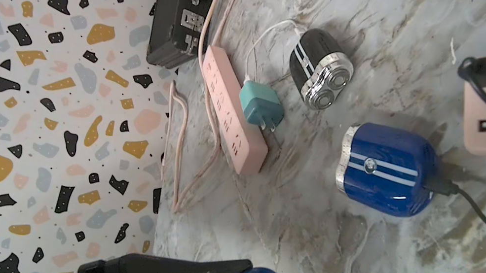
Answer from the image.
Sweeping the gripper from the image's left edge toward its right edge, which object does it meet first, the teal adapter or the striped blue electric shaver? the teal adapter
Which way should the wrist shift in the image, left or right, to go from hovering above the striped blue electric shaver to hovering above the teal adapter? left
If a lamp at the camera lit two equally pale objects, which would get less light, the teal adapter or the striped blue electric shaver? the teal adapter
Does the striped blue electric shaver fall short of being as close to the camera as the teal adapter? no
